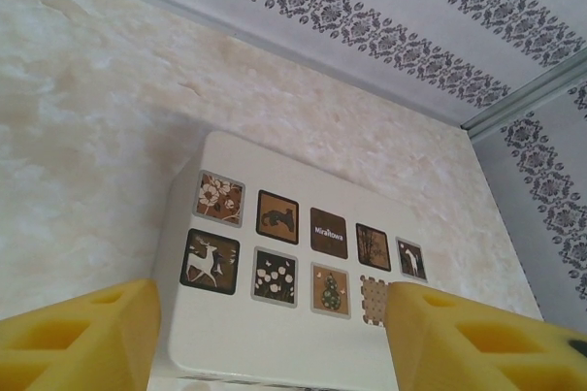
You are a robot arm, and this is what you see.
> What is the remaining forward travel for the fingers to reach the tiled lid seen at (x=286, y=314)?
Roughly 125 mm ahead of the tips.
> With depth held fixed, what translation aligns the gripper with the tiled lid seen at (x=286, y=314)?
Translate 10 mm right and 144 mm down.
